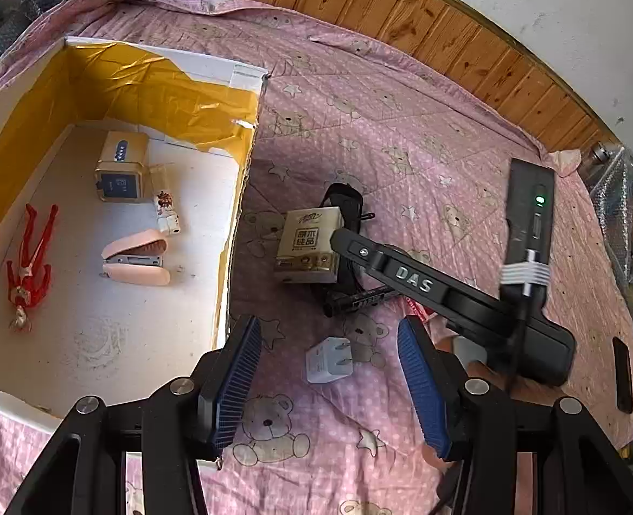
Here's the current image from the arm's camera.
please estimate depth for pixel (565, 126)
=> 0.711 metres
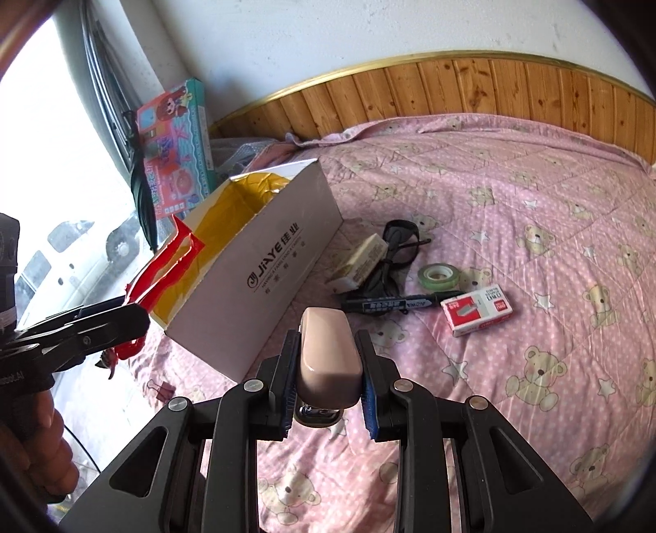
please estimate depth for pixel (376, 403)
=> 0.072 metres
